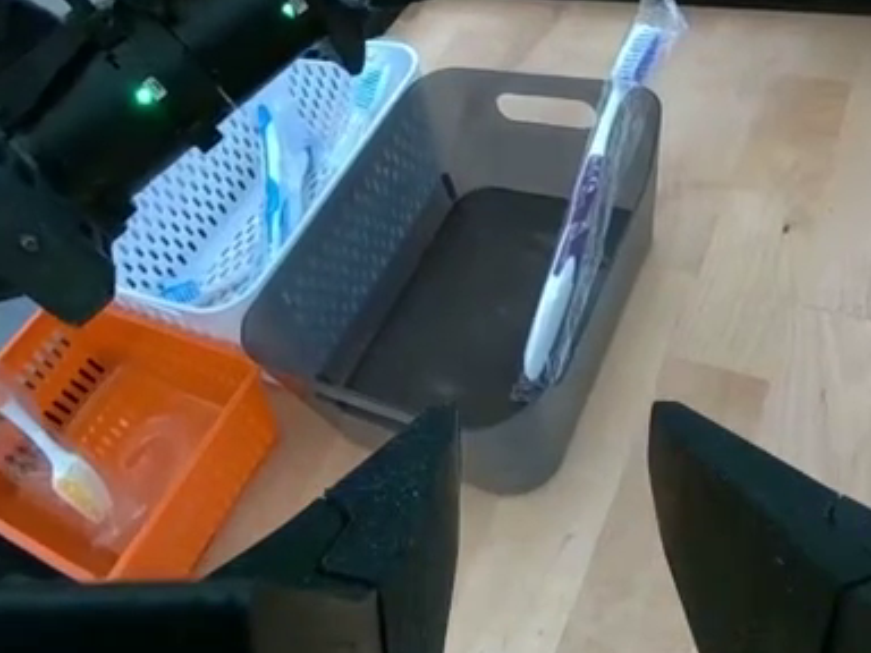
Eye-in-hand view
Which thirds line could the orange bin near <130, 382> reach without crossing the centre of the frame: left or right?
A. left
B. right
A.
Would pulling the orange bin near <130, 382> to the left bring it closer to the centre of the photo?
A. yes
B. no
B.
